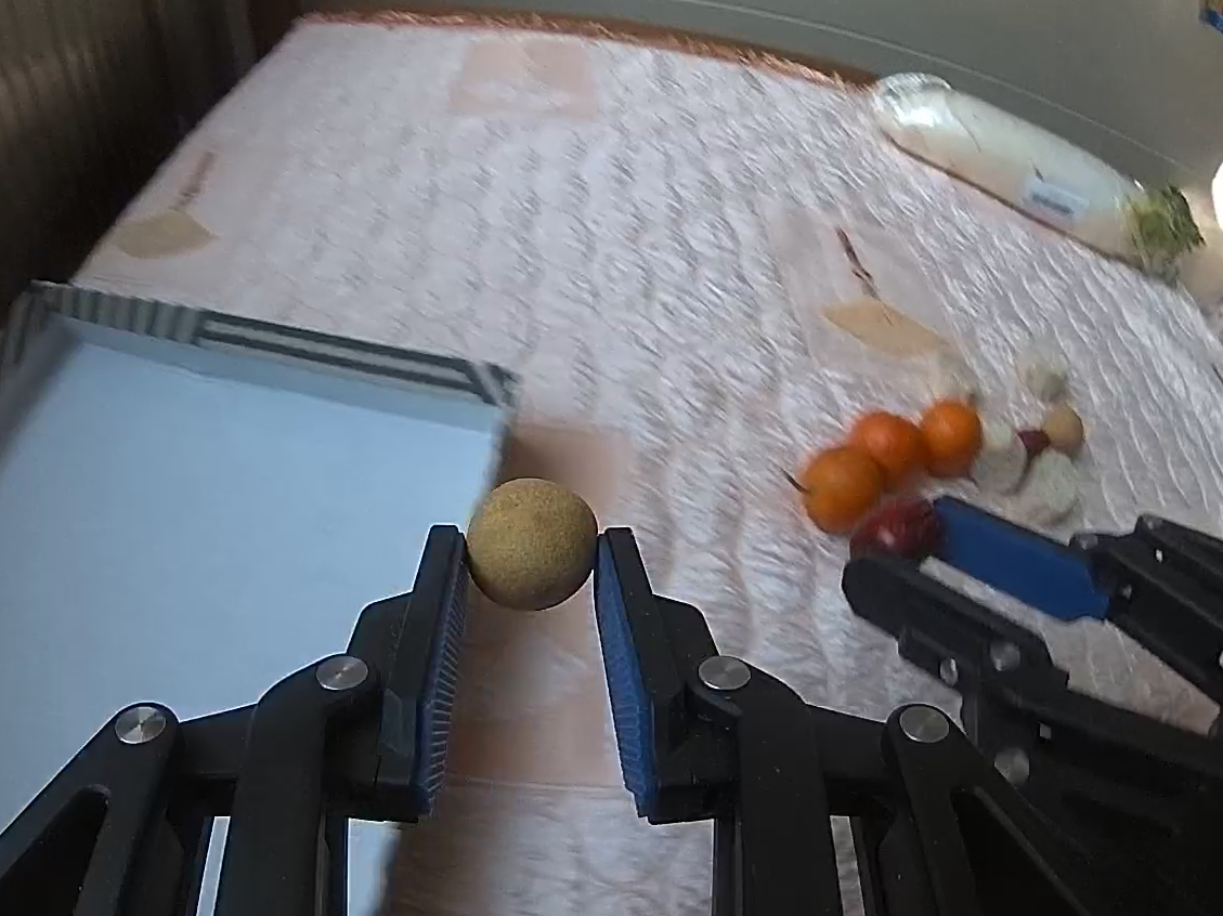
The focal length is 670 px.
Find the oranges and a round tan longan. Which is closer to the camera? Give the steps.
Oranges: at (888, 448), depth ~ 23.1 cm
Round tan longan: at (533, 559), depth ~ 11.4 cm
Compare the depths: 11.4 < 23.1
Answer: round tan longan
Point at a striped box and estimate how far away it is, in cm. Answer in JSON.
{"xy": [276, 348], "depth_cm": 24.1}
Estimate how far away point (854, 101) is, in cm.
49.7
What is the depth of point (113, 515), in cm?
21.5
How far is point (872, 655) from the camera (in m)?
0.203
